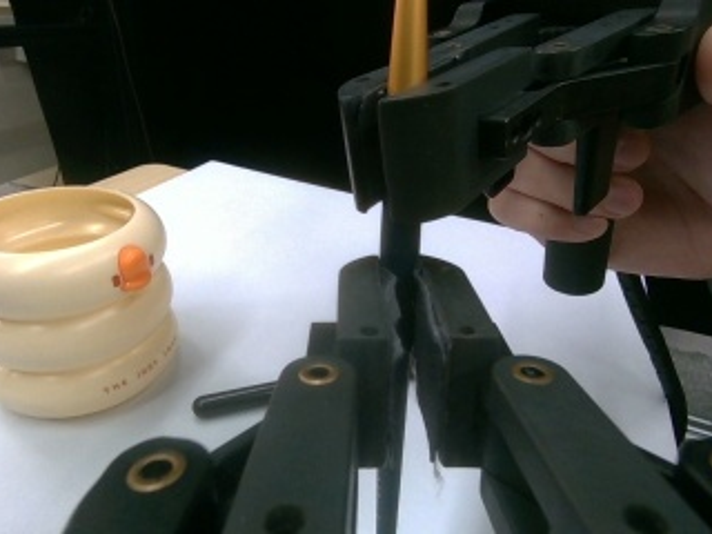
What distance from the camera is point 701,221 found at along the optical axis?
0.188m

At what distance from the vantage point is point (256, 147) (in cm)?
118.3

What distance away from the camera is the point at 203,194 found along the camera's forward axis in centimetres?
52.4

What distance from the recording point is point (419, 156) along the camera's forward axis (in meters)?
0.089

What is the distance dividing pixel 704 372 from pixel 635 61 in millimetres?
1708

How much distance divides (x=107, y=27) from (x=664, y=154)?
54.95 inches

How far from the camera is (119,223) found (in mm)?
274

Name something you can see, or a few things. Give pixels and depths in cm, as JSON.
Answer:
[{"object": "small orange duck beak", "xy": [132, 268], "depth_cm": 23.0}]

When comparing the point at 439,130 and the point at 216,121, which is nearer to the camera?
the point at 439,130

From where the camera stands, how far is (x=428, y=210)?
91 millimetres

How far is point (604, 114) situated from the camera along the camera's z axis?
112 mm

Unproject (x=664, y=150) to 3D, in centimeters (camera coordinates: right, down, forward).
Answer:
(11.4, -4.3, 17.8)

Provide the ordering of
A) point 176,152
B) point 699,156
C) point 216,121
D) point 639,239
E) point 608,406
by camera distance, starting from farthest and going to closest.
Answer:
point 176,152 → point 216,121 → point 608,406 → point 639,239 → point 699,156

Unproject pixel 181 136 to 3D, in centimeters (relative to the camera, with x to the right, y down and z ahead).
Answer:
(-47.5, -35.4, 130.7)

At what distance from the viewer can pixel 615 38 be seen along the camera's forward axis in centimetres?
11.2

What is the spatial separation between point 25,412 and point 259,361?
0.414 ft

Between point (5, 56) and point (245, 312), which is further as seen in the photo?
point (5, 56)

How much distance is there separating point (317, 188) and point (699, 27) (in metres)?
0.463
